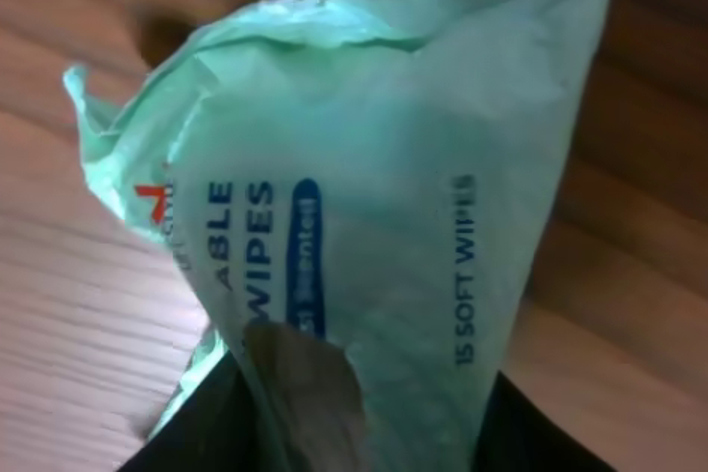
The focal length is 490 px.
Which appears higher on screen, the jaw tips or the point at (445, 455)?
the jaw tips
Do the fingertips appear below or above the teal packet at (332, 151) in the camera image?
below
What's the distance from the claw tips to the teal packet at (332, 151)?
approximately 47 millimeters
